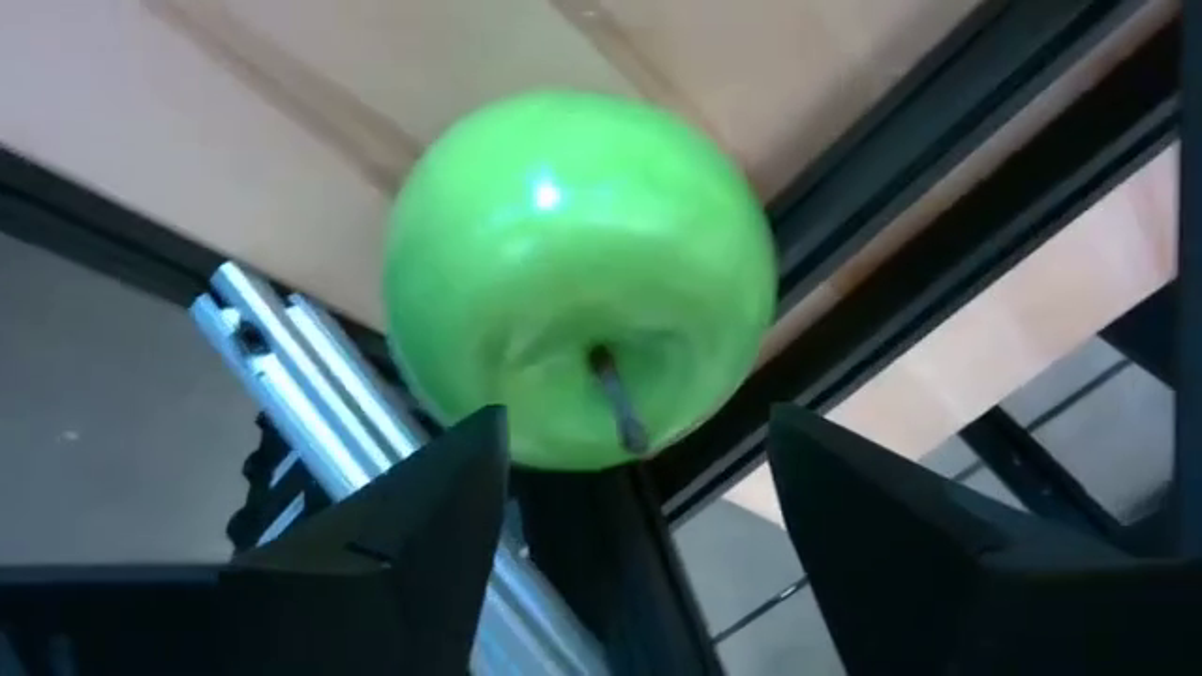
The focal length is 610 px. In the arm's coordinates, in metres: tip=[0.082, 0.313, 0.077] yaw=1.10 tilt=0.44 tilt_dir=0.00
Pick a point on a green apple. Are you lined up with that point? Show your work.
Green apple: at (571, 265)
Going straight down, the gripper lands at: (623, 339)
Error right in the picture: about -0.011 m
Error up in the picture: about 0.019 m
Picture right, in the arm's axes = (cos(yaw), sin(yaw)) = (cos(1.10), sin(1.10)) = (0.454, 0.891)
Picture up, in the arm's axes = (-sin(yaw), cos(yaw)) = (-0.891, 0.454)
Move = error right * picture right + error up * picture up = -0.011 * (0.454, 0.891) + 0.019 * (-0.891, 0.454) = (-0.022, -0.001) m
Goal = tip + move = (0.082, 0.313) + (-0.022, -0.001) = (0.060, 0.312) m
Distance to move = sqrt((-0.022)^2 + (-0.001)^2) = 0.022 m
Lined up (within 0.02 m)? 0.022 >= 0.02, so no
